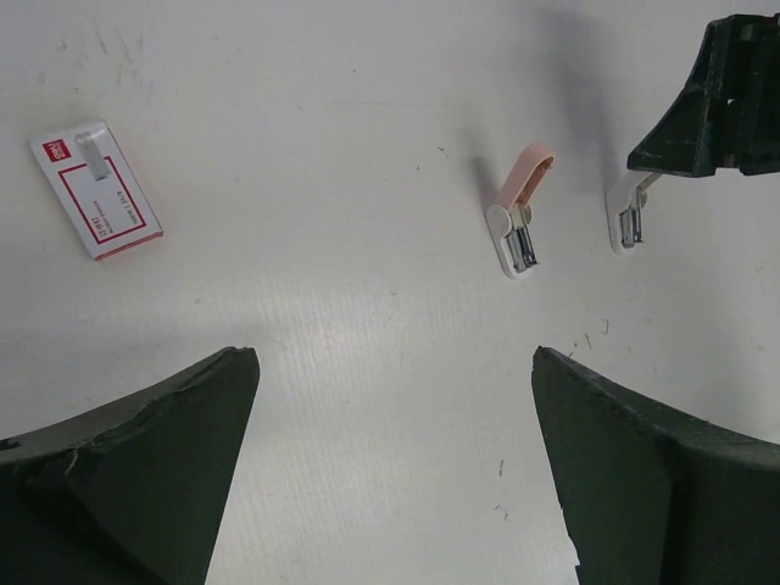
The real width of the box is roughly 3.8 centimeters.
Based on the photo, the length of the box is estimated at 6.9 centimeters.
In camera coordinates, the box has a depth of 25.5 centimeters.
